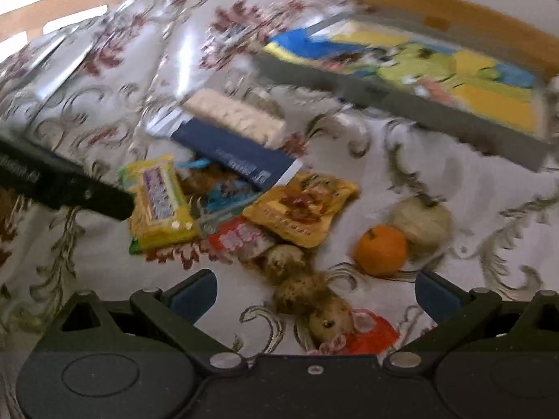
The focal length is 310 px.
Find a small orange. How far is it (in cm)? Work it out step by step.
Location: (381, 249)
Endpoints: (364, 272), (399, 230)
Apparent span = sqrt((399 - 364)**2 + (272 - 230)**2) = 55 px
Physical span ~ 3.8 cm
Distance from the camera = focal length * physical span / apparent span = 310 * 3.8 / 55 = 21.4 cm
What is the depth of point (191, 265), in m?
0.19
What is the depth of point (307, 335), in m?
0.16
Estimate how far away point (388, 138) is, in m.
0.28
